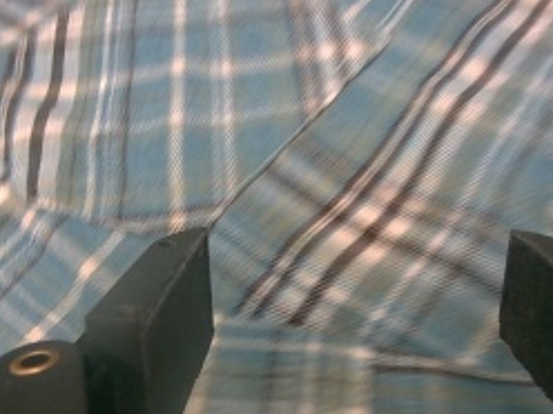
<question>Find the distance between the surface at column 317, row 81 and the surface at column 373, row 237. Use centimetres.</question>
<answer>4.6 cm.</answer>
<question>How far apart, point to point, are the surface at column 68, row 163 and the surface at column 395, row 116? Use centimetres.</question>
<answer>7.9 cm.</answer>
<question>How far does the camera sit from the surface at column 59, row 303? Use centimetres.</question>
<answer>10.3 cm.</answer>
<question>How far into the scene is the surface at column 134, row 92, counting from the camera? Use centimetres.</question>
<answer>12.8 cm.</answer>
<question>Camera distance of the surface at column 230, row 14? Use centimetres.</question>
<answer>14.0 cm.</answer>
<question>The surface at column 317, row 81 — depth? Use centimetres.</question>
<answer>12.7 cm.</answer>
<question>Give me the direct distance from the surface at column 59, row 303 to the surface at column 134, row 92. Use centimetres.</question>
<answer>5.6 cm.</answer>
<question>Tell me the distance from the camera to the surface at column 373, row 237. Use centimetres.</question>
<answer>10.7 cm.</answer>
